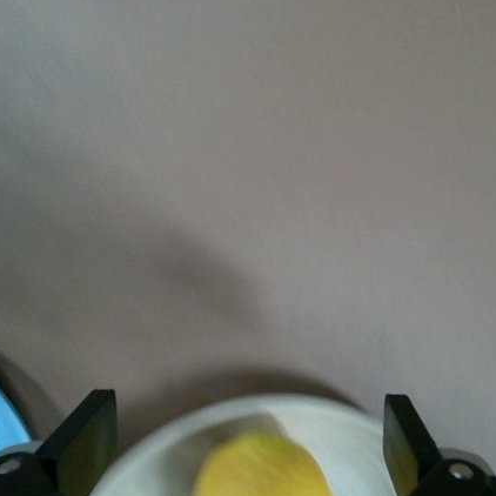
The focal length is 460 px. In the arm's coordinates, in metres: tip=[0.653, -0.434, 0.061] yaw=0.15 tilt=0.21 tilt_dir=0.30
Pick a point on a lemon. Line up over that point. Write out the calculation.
Lemon: at (259, 476)
Where the gripper would land: (232, 359)
Error right in the picture ≈ 0.003 m
Error up in the picture ≈ -0.031 m
Picture right, in the arm's axes = (cos(yaw), sin(yaw)) = (cos(0.15), sin(0.15)) = (0.989, 0.149)
Picture up, in the arm's axes = (-sin(yaw), cos(yaw)) = (-0.149, 0.989)
Move = error right × picture right + error up × picture up = 0.003 × (0.989, 0.149) + (-0.031) × (-0.149, 0.989) = (0.008, -0.030) m
Target = tip + move = (0.653, -0.434) + (0.008, -0.030) = (0.661, -0.464) m
Distance to move = √(0.008² + (-0.030)²) = 0.031 m
Already lined up (within 0.02 m)? 0.031 ≥ 0.02, so no
